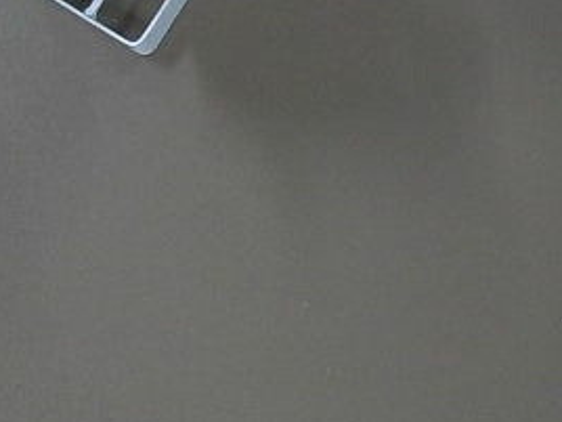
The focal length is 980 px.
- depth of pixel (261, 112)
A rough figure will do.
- 40 cm
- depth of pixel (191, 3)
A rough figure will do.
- 41 cm
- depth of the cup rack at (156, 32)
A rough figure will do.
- 40 cm
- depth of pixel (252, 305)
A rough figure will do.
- 39 cm
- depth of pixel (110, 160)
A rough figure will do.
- 40 cm
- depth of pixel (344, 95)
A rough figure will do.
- 39 cm
